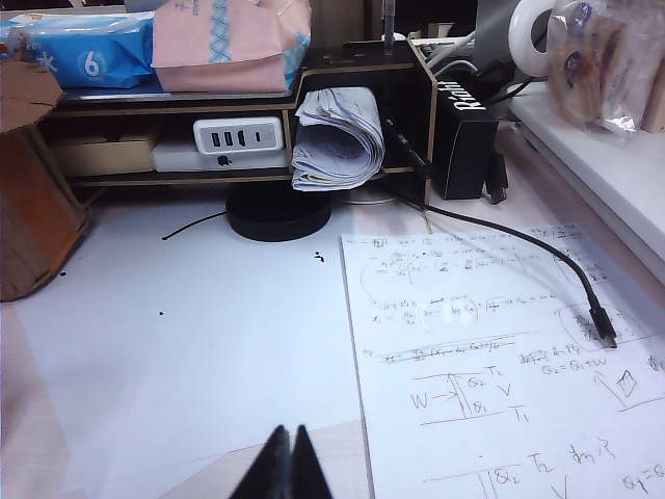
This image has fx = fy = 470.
forward distance from the gripper tips along the gripper's pointing direction to the handwritten sheet near (x=495, y=395) ... 12.6 cm
forward distance from the gripper tips along the gripper's pointing direction to the box near (x=43, y=217) ... 25.6 cm
the handwritten sheet near (x=495, y=395) sideways correction ... right 9.5 cm
the box near (x=43, y=217) L/R of the gripper ... left
